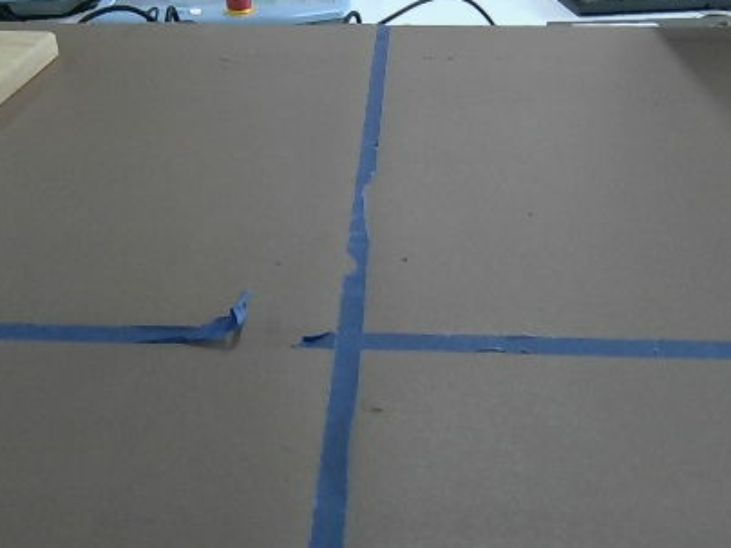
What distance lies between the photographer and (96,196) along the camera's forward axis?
1.365 ft

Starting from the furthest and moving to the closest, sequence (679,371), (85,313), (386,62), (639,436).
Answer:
(386,62), (85,313), (679,371), (639,436)

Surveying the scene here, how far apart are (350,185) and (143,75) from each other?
0.705 feet

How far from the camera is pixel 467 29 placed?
64.2cm

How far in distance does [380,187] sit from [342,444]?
0.18 metres

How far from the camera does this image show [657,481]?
0.26 metres

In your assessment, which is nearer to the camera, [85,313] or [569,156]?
[85,313]

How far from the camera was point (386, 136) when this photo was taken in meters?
0.47

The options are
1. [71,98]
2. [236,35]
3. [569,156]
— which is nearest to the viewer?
[569,156]

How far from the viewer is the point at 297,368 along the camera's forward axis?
30.6 cm

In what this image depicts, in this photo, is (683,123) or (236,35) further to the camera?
(236,35)

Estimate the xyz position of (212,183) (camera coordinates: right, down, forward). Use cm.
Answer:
(-7.9, -4.7, 42.8)

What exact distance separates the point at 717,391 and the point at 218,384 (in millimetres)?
175

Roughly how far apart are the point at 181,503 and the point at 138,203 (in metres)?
0.20

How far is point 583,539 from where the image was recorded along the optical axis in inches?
9.57

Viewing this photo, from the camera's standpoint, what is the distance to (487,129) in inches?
19.08

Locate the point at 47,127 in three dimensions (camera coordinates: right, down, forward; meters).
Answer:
(-0.187, -0.086, 0.487)

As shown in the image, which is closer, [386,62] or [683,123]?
[683,123]

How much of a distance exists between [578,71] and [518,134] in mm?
120

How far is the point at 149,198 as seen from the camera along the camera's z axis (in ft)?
1.36

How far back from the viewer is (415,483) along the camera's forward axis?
10.24 inches

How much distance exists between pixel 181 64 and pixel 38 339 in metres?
0.31

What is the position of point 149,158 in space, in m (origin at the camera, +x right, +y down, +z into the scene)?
(-0.118, -0.063, 0.452)
